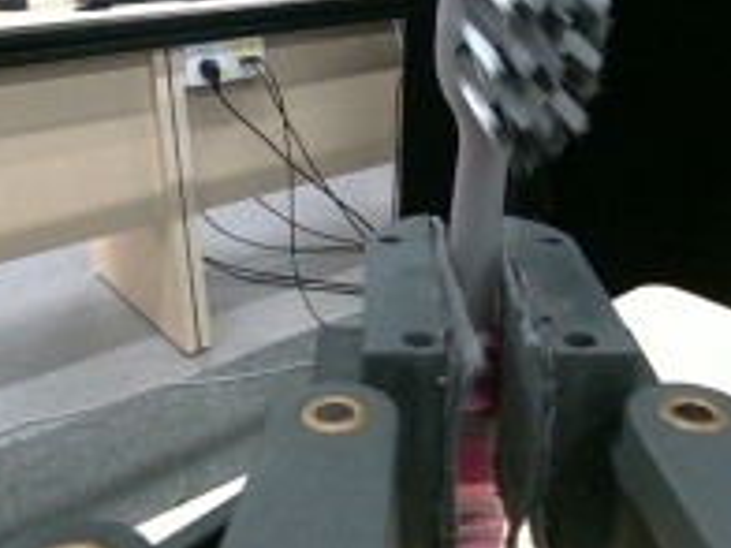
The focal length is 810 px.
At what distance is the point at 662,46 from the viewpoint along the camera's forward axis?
125.3 centimetres

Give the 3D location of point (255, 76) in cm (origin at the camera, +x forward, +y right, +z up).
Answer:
(160.6, -21.8, 39.5)

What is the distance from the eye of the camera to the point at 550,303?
3.43 inches

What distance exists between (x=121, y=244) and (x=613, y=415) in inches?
77.30

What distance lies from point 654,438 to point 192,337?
1.767 m

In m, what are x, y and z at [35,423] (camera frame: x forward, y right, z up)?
(1.604, -0.635, -0.286)

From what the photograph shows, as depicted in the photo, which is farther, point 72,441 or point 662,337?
point 72,441

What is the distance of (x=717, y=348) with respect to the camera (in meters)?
0.565

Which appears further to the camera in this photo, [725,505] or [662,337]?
[662,337]

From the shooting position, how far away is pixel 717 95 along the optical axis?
121.1 centimetres

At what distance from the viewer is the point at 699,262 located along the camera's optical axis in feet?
4.373

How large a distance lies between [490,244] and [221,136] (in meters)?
1.610

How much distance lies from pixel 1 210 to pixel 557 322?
1.530 metres

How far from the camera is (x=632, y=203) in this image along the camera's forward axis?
4.557 ft

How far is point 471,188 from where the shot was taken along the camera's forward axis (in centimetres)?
9.2

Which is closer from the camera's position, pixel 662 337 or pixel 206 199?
pixel 662 337

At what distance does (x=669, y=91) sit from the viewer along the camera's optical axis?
1.270 metres

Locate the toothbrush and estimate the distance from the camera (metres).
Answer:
(509, 24), 0.077 metres
